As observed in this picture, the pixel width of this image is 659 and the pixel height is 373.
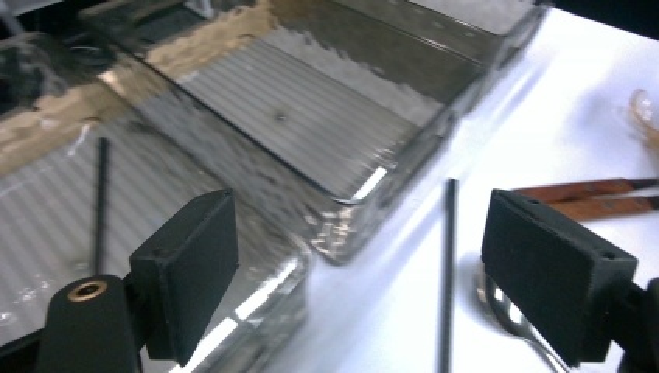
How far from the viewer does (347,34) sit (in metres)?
0.294

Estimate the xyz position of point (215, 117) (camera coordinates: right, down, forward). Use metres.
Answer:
(-0.065, -0.039, 0.191)

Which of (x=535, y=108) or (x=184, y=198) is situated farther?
(x=535, y=108)

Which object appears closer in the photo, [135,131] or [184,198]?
[184,198]

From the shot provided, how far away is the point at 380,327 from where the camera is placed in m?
0.200

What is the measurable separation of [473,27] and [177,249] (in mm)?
269

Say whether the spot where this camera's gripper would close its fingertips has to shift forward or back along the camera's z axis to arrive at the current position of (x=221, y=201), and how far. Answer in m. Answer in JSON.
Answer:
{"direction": "back", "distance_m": 0.025}

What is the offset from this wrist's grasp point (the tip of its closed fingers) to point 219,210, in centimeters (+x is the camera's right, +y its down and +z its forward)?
(-3.8, -0.1, -2.7)

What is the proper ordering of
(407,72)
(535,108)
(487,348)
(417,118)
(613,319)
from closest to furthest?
(613,319), (487,348), (407,72), (417,118), (535,108)

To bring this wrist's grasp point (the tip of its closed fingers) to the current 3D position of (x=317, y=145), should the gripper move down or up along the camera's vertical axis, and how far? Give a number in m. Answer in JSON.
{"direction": "up", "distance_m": 0.042}

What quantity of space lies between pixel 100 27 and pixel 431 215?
0.290m

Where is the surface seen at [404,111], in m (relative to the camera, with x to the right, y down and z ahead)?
(0.066, -0.066, 0.298)

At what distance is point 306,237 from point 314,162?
0.240 feet

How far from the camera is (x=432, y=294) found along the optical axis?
0.212m

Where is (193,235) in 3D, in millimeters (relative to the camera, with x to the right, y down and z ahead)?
(-29, 11, 73)

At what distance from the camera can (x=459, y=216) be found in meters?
0.246

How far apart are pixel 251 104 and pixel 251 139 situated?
0.138m

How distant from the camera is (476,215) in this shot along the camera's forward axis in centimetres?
24.8

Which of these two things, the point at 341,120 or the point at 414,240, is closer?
the point at 414,240

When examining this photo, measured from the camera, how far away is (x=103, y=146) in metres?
0.267

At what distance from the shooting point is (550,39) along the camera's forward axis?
0.391 m

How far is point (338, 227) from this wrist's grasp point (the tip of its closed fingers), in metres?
0.067

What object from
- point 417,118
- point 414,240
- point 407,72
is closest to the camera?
point 414,240

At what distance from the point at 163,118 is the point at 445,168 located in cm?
22.2

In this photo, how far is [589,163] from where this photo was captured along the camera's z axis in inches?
11.15

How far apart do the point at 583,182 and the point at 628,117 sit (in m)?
0.124

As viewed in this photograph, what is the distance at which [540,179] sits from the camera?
270 mm
